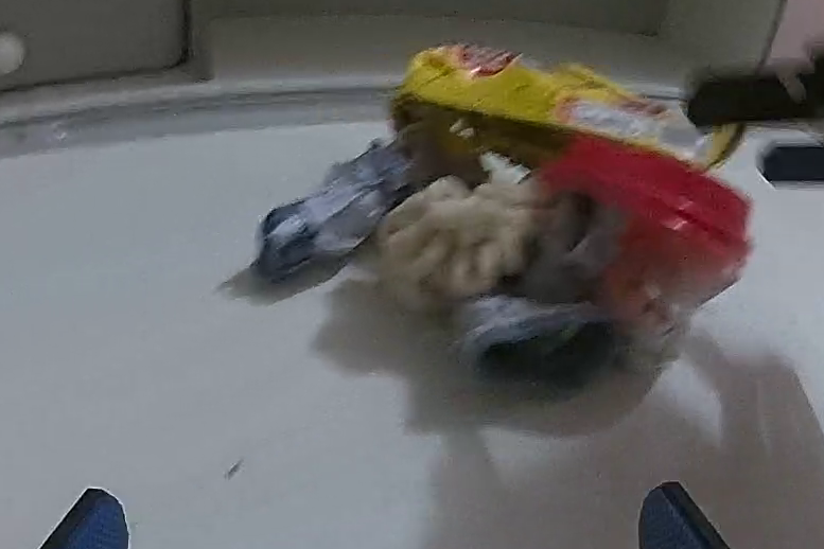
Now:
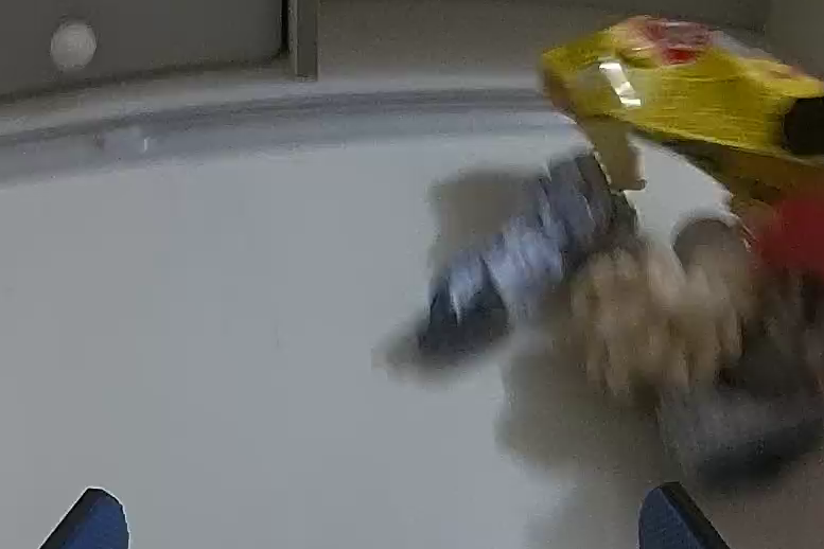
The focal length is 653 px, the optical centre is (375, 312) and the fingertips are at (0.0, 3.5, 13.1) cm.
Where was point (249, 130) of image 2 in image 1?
[152, 124]
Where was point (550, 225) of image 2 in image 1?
[367, 173]
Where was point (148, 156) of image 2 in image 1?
[65, 145]
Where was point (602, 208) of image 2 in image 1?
[418, 164]
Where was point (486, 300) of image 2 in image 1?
[305, 232]
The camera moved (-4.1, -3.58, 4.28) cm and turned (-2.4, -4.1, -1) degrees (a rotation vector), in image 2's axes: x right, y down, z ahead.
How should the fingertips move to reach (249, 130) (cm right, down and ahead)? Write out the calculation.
Same point in image 1: (152, 124)
Lens distortion: too large to triangulate
Depth by eye ≈ 30.6 cm
Right of the camera ≈ -6.1 cm
Down from the camera ≈ -8.8 cm
Offset = (right, down, depth) - fingertips = (-6.1, -8.8, 30.6) - (0.0, 3.5, 13.1) = (-6.1, -12.3, 17.5) cm
Between the fingers? no
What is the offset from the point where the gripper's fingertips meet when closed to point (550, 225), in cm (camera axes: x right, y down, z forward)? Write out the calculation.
Same point in image 1: (367, 173)
Lens distortion: small
Corrected for the turn = (367, 173) rotated by (2.4, 4.1, 1) degrees = (417, 144)
Disparity in x = 417 - 550 = -133 px
Pixels from centre = 417 - 375 = 42 px
Depth = (focal length × move right - pixels from centre × move ahead) / disparity = (653 × (-4.1) - 42 × 4.28) / (-133) = (-2677.3 - 179.76) / (-133) = -2857.06 / (-133) = 21.5 cm
Right of the camera ≈ 6.0 cm
Down from the camera ≈ -3.0 cm
Offset = (right, down, depth) - fingertips = (6.0, -3.0, 21.5) - (0.0, 3.5, 13.1) = (6.0, -6.5, 8.4) cm
Between the fingers? no
